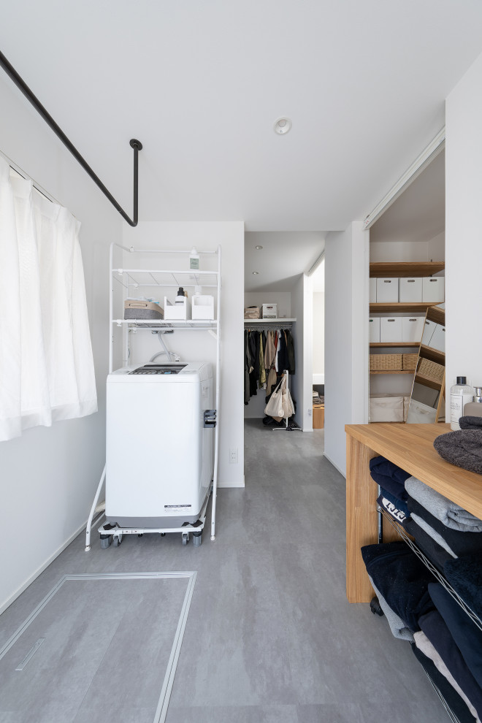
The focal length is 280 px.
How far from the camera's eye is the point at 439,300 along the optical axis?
2.62 metres

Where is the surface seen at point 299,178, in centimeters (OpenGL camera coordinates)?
(37, 116, -181)

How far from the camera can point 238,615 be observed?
118 cm

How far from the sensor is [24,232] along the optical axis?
121 centimetres

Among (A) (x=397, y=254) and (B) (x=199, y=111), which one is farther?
(A) (x=397, y=254)

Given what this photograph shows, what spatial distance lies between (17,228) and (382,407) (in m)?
2.87

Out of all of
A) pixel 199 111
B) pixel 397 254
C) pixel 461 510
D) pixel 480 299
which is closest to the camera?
pixel 461 510

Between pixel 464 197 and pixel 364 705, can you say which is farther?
pixel 464 197

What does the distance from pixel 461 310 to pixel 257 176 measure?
1.39 m

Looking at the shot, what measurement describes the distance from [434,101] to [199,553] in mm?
2500

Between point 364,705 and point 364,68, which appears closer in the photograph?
point 364,705

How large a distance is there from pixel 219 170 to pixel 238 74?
0.62 meters

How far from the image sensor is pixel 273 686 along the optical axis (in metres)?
0.92

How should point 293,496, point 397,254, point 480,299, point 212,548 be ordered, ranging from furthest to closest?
point 397,254 > point 293,496 > point 212,548 > point 480,299

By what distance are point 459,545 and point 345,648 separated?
70 centimetres

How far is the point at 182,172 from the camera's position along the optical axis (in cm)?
177

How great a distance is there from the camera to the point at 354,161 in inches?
65.5

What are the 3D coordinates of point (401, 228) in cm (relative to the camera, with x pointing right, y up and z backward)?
(154, 128, -274)

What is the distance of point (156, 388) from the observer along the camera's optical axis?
5.38 feet

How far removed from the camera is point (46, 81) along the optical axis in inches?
46.6

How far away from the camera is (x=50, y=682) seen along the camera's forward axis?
0.93m

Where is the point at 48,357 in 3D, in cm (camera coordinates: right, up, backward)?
(-94, 2, -138)

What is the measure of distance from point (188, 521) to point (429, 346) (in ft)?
7.82
